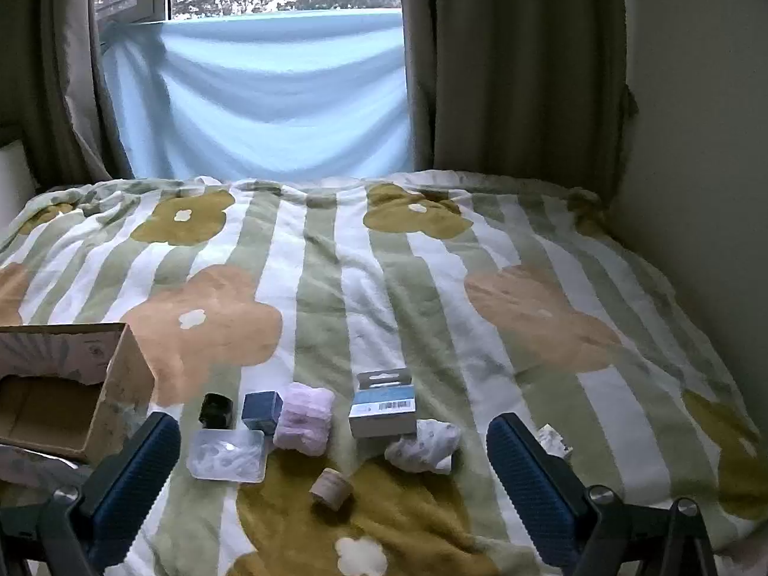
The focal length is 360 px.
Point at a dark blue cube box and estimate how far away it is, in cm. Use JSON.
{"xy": [262, 410], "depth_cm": 38.2}
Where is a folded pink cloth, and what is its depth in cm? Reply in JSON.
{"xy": [305, 426], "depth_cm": 35.8}
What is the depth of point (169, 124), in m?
1.194
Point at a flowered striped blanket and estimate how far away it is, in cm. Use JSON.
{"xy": [391, 294], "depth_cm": 53.4}
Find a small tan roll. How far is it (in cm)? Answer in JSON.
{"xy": [332, 487], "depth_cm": 31.0}
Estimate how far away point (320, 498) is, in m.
0.307
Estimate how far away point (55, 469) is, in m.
0.253
